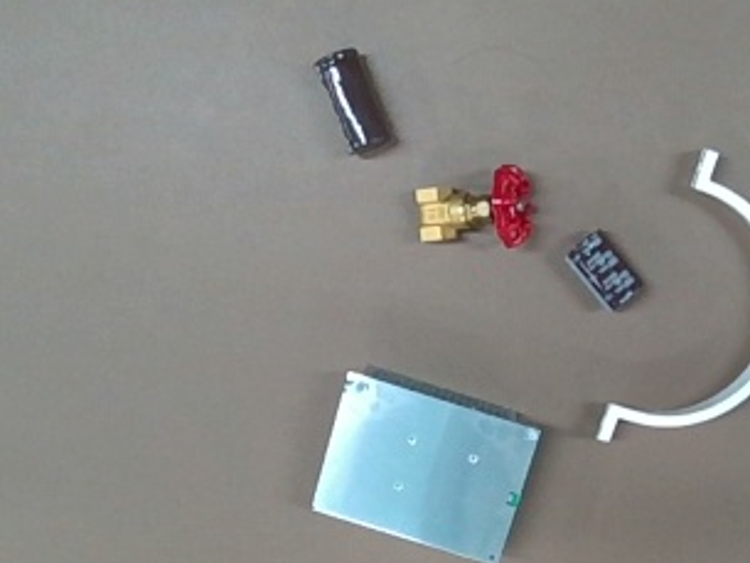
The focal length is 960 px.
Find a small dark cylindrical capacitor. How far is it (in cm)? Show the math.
Pixel: (343, 72)
Endpoints: (334, 52), (377, 149)
Size in the image = sqrt((377 - 334)**2 + (149 - 52)**2) = 106 px
Physical size ~ 6.4 cm
Distance = focal length * physical size / size in the image = 960 * 6.4 / 106 = 58.0 cm
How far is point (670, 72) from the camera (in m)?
0.61
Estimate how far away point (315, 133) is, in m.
0.63
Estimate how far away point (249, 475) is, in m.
0.67
